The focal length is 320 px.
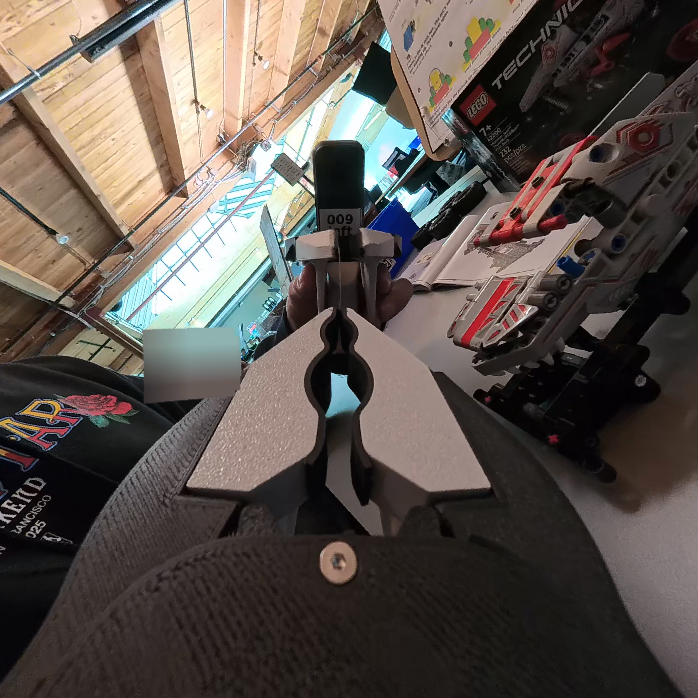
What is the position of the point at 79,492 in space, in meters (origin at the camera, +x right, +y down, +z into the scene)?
(-0.203, 0.107, 0.237)

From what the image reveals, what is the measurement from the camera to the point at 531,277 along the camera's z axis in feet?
0.449

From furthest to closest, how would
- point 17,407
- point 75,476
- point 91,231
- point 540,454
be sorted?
point 91,231 > point 17,407 > point 75,476 > point 540,454

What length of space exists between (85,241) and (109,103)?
1.941 m

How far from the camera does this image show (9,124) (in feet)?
8.122

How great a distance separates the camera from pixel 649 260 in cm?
12.9

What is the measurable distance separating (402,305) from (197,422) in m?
0.205

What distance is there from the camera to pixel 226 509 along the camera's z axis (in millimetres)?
61

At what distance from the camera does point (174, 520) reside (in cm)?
5.9

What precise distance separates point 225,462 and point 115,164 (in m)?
5.187

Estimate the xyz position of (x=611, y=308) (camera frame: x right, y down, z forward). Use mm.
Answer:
(103, -16, 129)

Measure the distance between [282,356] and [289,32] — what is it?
659.2 cm

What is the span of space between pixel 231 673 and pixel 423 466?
0.147ft

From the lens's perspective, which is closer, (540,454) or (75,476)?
(540,454)

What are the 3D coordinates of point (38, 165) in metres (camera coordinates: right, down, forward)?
(-2.987, -1.767, 2.928)

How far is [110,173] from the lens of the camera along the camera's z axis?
3.813 metres

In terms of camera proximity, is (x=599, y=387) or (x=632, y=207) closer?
(x=632, y=207)

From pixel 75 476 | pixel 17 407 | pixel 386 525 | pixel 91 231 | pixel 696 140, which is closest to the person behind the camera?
pixel 696 140

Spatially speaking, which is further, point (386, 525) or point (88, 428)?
point (88, 428)

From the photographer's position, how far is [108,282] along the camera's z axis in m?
4.661

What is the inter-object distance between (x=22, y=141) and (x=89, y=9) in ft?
3.986

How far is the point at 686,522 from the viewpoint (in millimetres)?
110

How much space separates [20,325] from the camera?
420.6cm
